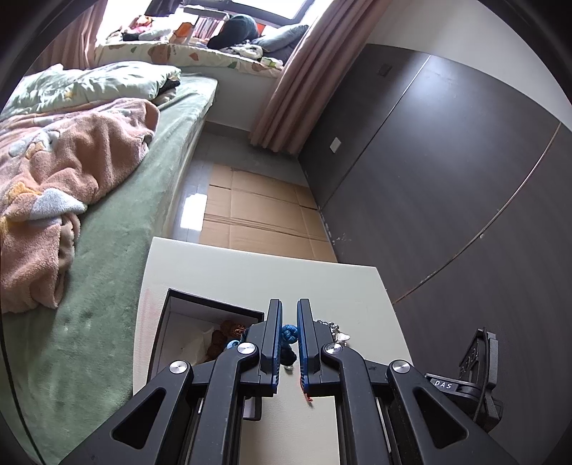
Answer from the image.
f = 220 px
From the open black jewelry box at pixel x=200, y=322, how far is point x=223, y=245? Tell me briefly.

About 69.0cm.

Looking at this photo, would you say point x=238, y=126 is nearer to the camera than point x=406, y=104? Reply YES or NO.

NO

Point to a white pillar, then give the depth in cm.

I don't see any white pillar in this image.

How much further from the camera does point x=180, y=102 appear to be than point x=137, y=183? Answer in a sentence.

That's about 31.4cm.

